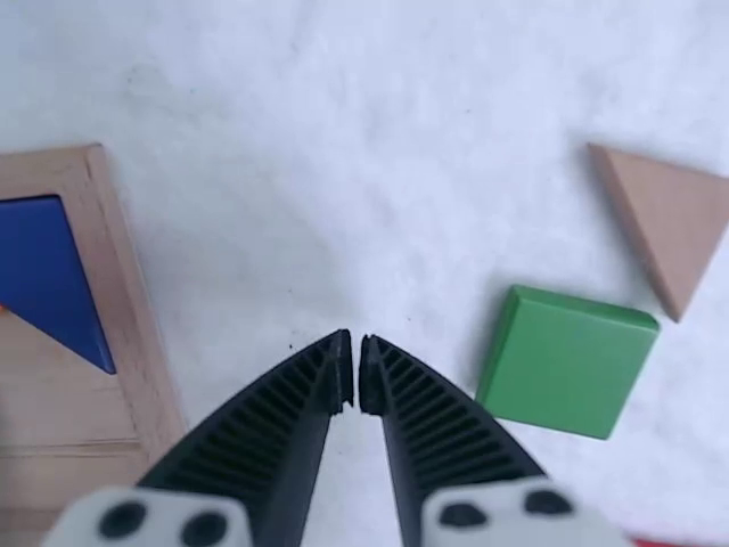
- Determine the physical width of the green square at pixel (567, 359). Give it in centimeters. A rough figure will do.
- Best guess: 4 centimeters.
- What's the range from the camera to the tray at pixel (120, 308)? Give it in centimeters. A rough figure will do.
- It's about 13 centimeters away.
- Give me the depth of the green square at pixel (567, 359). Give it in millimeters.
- Maybe 127 millimeters.
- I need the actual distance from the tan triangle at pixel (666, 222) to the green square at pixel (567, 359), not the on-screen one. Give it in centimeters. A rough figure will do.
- About 4 centimeters, straight-line.
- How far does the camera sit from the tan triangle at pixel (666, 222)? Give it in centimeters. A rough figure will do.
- 12 centimeters, roughly.
